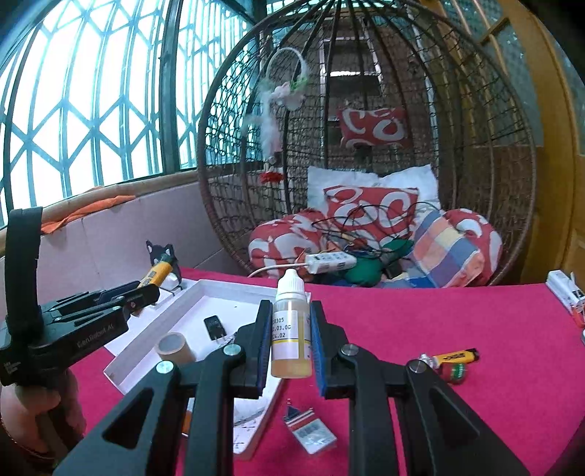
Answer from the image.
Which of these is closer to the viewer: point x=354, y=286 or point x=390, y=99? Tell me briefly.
In the depth comparison of point x=354, y=286 and point x=390, y=99, the closer one is point x=354, y=286.
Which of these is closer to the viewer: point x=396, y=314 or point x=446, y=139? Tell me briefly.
In the depth comparison of point x=396, y=314 and point x=446, y=139, the closer one is point x=396, y=314.
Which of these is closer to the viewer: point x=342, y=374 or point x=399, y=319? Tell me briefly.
In the depth comparison of point x=342, y=374 and point x=399, y=319, the closer one is point x=342, y=374.
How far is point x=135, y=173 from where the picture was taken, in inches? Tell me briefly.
From the viewpoint of this photo, point x=135, y=173 is 27.1 in away.
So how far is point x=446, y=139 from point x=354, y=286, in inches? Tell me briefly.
As the crow flies, point x=446, y=139 to point x=354, y=286 is 30.1 in.
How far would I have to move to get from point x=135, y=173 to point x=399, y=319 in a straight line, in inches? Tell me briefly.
The distance separating point x=135, y=173 and point x=399, y=319 is roughly 37.8 in.
